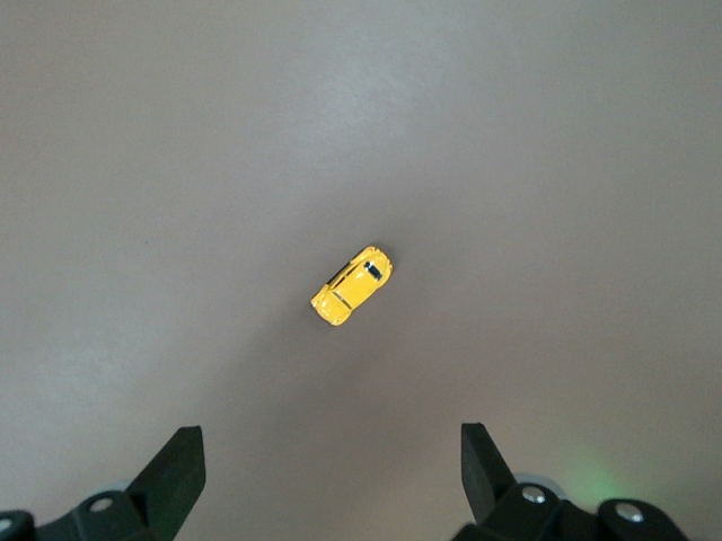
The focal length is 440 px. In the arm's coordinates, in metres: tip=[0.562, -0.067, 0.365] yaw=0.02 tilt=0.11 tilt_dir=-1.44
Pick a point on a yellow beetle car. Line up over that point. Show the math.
Yellow beetle car: at (367, 271)
Spot straight below the gripper: (347, 251)
Error right in the image ≈ 0.023 m
Error up in the image ≈ -0.018 m
Image right, in the arm's axes = (cos(yaw), sin(yaw)) = (cos(0.02), sin(0.02)) = (1.000, 0.020)
Image up, in the arm's axes = (-sin(yaw), cos(yaw)) = (-0.020, 1.000)
Move = error right × image right + error up × image up = 0.023 × (1.000, 0.020) + (-0.018) × (-0.020, 1.000) = (0.023, -0.018) m
Goal = tip + move = (0.562, -0.067) + (0.023, -0.018) = (0.585, -0.085) m
Length of the move = √(0.023² + (-0.018)²) = 0.029 m
Lined up before moving (within 0.02 m)? 0.029 ≥ 0.02, so no
